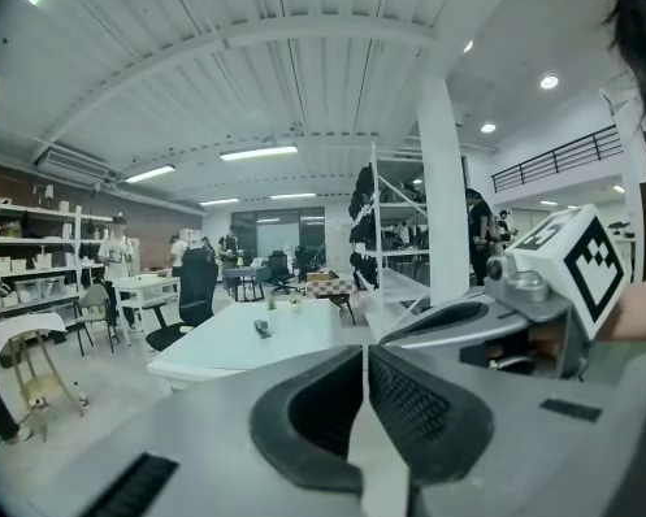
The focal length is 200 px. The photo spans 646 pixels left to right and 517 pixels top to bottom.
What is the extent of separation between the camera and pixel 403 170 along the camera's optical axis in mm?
1763

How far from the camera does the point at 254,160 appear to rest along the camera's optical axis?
12.386 ft

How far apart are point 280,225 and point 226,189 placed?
171.8cm

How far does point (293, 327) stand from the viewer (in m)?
0.847

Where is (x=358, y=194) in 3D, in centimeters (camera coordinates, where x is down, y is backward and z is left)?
(-77.5, -224.4, -40.6)

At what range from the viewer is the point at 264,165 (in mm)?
4042

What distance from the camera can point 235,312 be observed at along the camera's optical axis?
109.9 centimetres

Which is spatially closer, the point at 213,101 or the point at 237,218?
the point at 213,101

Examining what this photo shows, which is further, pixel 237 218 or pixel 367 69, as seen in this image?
pixel 237 218

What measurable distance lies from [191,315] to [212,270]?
46.3cm

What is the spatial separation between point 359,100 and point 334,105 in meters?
0.333

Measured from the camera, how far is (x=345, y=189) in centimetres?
470.7

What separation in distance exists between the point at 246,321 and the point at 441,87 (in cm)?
232.8

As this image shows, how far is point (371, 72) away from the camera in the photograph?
1.519 m

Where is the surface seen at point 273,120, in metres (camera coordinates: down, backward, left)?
(-1.944, -2.445, 0.775)

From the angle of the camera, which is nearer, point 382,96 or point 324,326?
point 324,326

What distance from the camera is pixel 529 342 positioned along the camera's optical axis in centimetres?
8.2

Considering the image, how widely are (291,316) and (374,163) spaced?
1.366 metres

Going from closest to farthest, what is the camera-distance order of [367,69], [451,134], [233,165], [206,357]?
[206,357] < [451,134] < [367,69] < [233,165]

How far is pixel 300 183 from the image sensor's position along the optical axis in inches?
186.72

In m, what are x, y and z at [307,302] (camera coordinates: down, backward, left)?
(0.279, -1.261, 0.103)

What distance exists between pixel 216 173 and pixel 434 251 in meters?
4.808

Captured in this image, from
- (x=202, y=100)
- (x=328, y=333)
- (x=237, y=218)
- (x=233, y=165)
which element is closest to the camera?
(x=328, y=333)
